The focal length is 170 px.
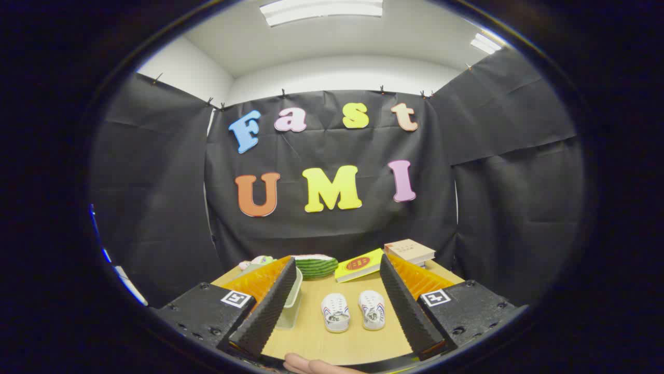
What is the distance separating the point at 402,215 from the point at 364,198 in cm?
29.0

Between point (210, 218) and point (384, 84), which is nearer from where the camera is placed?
point (210, 218)

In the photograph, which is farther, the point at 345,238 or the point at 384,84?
the point at 384,84

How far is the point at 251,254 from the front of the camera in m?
0.989

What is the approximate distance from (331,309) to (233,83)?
2424mm

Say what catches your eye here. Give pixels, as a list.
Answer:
- clear box [291,306]
- counter [353,343]

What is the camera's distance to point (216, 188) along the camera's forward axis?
3.308 ft

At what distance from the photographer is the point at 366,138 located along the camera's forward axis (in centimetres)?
110.2

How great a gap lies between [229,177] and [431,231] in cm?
154.4

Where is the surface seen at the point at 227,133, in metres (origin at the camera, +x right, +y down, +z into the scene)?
(-0.920, -0.537, 1.115)

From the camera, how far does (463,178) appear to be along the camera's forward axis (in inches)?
37.60

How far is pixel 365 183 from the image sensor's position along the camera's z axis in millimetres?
1063

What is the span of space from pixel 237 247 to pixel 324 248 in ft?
2.153

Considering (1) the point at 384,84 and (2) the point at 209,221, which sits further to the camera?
(1) the point at 384,84

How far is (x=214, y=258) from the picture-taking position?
88.5cm

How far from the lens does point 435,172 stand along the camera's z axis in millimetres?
1065

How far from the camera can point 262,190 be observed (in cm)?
105.8

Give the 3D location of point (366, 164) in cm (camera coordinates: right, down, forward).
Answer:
(19.5, -18.3, 107.8)
